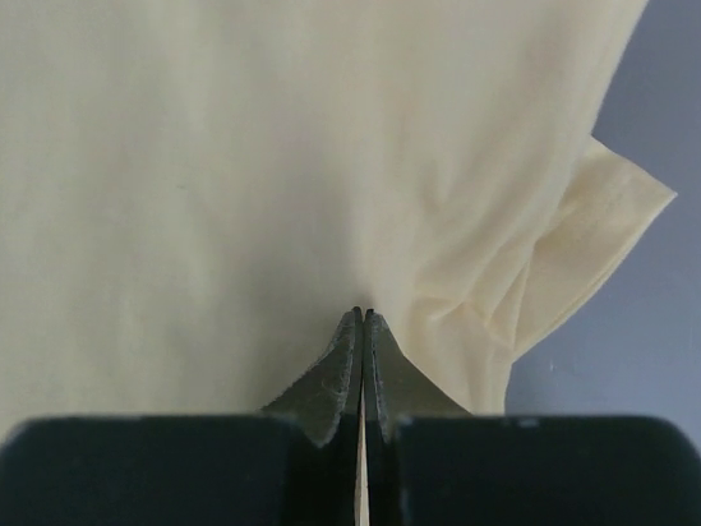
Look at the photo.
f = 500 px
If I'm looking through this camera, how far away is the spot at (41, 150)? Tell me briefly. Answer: Looks like 14.5 centimeters.
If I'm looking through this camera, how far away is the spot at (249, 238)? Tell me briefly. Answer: Looks like 15.8 centimeters.
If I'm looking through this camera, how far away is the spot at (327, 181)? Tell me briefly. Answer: Looks like 15.5 centimeters.
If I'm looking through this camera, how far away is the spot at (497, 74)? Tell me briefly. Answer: Looks like 15.2 centimeters.
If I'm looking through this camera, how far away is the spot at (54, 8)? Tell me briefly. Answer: Looks like 13.5 centimeters.
